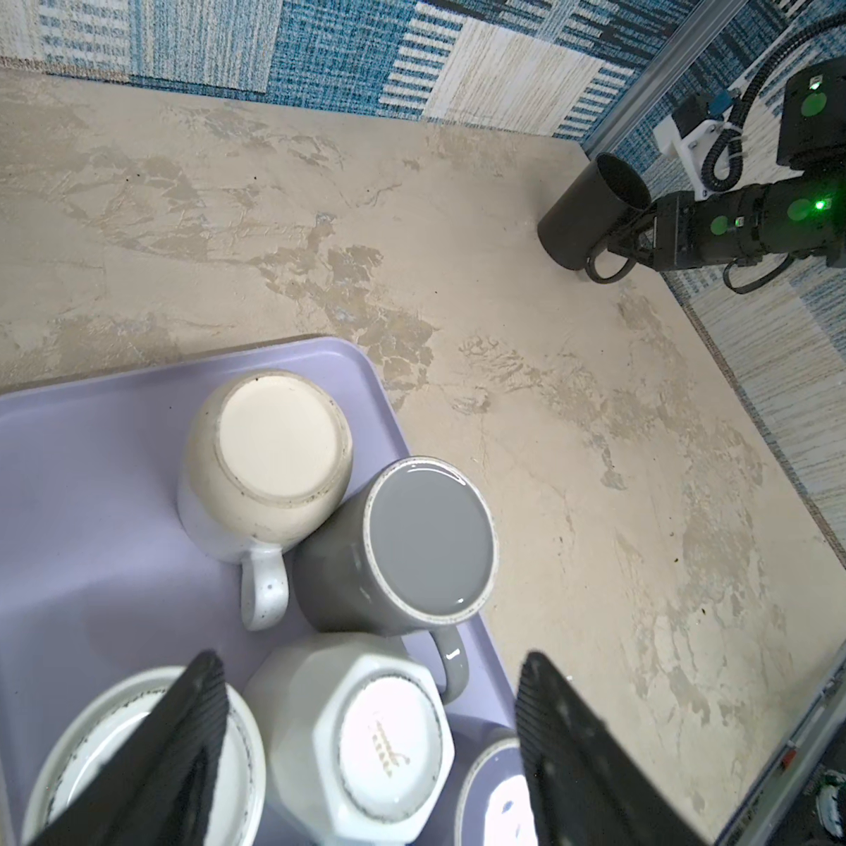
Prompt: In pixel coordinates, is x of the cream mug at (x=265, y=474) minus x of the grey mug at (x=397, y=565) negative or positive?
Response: negative

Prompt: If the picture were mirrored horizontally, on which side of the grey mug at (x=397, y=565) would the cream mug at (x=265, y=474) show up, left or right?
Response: right

